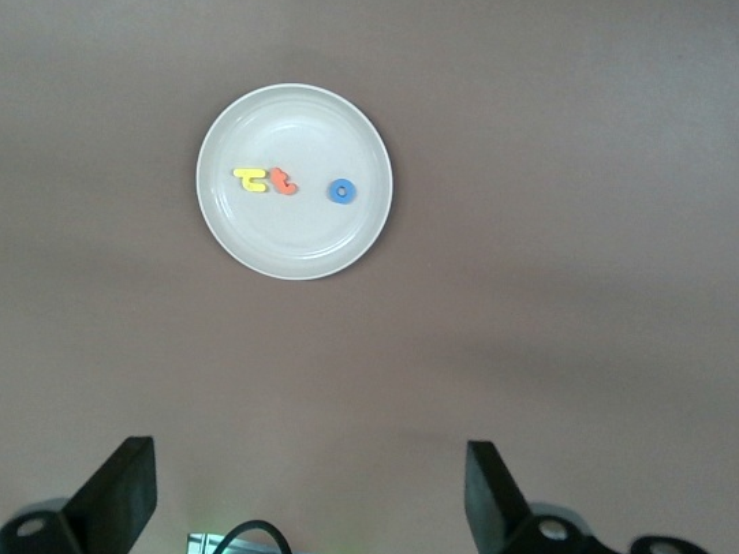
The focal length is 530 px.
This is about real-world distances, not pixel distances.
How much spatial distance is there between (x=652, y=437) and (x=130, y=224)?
644mm

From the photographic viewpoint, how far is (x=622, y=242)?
1.849 ft

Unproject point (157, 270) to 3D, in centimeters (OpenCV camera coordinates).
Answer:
(-23.7, -0.7, 58.2)

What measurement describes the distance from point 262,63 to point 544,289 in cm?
37.8

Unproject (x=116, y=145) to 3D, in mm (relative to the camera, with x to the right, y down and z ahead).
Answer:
(-266, -139, 541)

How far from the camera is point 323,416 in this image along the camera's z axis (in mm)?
632

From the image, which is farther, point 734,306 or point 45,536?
point 734,306

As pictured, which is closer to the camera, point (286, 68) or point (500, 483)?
point (500, 483)

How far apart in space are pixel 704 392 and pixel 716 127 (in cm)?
29.4

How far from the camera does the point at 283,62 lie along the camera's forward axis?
514 millimetres

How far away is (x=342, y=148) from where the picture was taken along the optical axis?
533 mm

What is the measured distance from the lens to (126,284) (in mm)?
588

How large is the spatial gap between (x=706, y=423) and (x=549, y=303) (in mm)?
242

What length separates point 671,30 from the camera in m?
0.501

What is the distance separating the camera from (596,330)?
1.947 ft

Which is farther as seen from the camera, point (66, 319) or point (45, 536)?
point (66, 319)

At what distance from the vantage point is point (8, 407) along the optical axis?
63.7cm

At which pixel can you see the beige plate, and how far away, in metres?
[306,246], 0.566 metres
